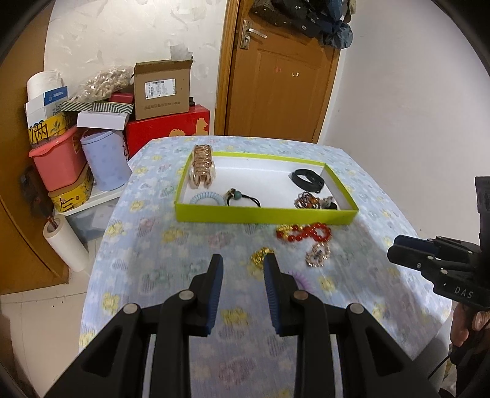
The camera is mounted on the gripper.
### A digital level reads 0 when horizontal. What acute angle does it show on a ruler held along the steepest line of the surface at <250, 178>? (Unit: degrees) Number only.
1

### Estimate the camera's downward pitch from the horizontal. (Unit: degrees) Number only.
39

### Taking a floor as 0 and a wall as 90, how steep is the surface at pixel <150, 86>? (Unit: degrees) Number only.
90

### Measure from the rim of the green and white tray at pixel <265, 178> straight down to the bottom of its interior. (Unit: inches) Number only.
1

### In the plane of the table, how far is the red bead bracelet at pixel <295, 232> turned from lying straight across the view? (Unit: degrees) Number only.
7

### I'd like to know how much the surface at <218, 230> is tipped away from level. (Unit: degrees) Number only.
0

